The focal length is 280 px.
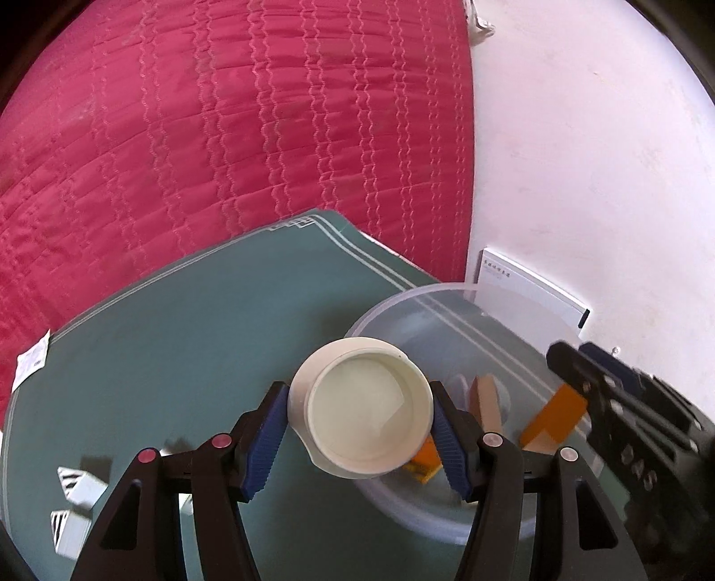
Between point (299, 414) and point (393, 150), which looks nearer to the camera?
point (299, 414)

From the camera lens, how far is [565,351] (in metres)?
0.12

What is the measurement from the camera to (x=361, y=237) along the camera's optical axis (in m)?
0.41

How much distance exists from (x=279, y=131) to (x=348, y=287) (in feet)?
1.10

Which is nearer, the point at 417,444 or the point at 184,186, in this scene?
the point at 417,444

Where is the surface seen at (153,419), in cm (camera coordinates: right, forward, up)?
(-19.0, 18.8, -9.8)

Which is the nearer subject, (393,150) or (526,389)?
(526,389)

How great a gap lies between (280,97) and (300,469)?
1.765 feet

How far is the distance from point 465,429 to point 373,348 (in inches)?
1.88

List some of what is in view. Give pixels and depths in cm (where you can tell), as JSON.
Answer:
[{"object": "red quilted bed", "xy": [224, 134], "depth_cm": 35.4}, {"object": "cream ceramic cup", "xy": [364, 409], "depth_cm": 10.5}, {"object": "green mat", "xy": [188, 340], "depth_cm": 26.4}, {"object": "clear plastic bowl", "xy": [452, 293]}]

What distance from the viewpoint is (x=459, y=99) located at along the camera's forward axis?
1.738 feet

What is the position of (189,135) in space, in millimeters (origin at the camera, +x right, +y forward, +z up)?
(-283, 320, 296)

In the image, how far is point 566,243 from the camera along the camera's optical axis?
1.847 feet

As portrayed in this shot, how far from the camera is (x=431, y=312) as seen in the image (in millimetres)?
258

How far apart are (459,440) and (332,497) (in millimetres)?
118

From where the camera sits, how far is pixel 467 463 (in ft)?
0.23

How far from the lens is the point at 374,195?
0.57 metres

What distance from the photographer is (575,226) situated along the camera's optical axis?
51.6cm
